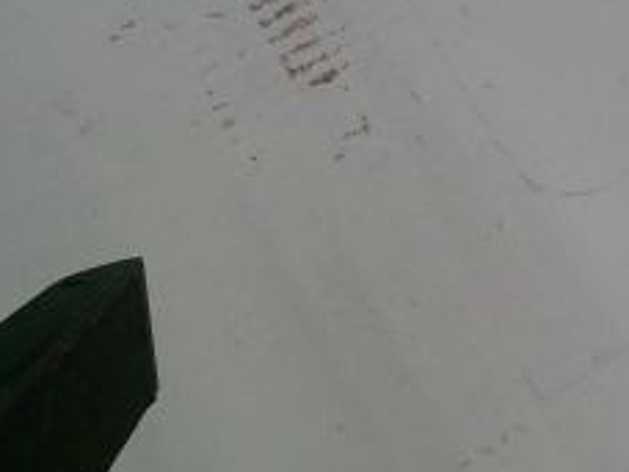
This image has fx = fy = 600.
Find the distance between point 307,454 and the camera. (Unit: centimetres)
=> 25.9
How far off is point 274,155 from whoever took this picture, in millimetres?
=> 300
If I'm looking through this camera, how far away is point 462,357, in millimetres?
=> 270
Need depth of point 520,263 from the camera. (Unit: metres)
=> 0.282
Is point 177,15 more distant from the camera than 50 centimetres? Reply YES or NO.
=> NO
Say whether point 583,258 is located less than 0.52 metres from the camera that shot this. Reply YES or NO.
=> YES
